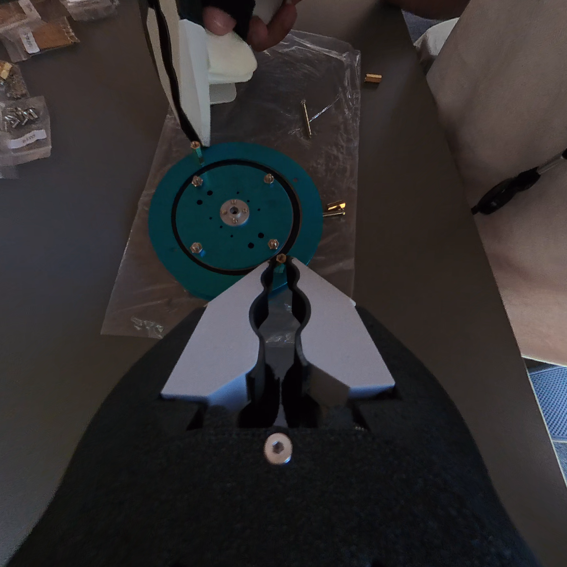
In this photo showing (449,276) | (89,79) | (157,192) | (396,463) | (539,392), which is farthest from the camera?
(539,392)

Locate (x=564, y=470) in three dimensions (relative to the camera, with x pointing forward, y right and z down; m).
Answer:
(0.826, 0.976, 0.649)

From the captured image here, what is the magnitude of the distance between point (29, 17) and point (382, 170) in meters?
0.37

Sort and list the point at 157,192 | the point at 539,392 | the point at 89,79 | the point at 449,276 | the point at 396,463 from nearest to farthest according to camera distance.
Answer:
1. the point at 396,463
2. the point at 157,192
3. the point at 449,276
4. the point at 89,79
5. the point at 539,392

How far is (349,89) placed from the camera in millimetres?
234

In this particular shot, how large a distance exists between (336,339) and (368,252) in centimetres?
13.1

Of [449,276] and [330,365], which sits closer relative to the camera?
[330,365]

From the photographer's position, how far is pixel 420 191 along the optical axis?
0.21 metres

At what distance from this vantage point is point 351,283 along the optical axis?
0.19 metres

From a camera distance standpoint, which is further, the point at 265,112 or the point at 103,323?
the point at 265,112

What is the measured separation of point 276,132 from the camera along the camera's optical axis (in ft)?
0.71

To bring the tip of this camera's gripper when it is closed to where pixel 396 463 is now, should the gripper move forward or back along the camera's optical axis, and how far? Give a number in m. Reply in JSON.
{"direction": "back", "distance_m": 0.105}

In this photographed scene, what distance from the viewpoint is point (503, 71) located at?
18.2 centimetres

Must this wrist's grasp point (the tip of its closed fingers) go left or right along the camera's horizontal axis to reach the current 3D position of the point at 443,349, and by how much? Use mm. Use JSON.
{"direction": "right", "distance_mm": 119}

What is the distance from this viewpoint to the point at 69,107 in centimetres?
21.0

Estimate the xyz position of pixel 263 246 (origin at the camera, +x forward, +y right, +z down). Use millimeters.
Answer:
(161, -13, -25)

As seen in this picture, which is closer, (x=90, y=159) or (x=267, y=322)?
(x=267, y=322)

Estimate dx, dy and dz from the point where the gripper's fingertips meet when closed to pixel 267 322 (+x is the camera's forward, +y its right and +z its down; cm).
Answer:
(2.1, -1.2, 4.3)

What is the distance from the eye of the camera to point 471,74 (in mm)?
206

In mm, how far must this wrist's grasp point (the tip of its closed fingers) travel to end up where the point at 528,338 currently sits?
217

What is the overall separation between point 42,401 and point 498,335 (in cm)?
32.3

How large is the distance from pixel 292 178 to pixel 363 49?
19.7cm

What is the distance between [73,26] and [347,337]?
1.259ft

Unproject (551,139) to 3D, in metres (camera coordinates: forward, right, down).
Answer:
(0.164, 0.184, -0.099)

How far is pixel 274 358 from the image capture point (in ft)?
0.55

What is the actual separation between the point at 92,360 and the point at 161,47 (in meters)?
0.23

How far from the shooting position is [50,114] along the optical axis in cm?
20.7
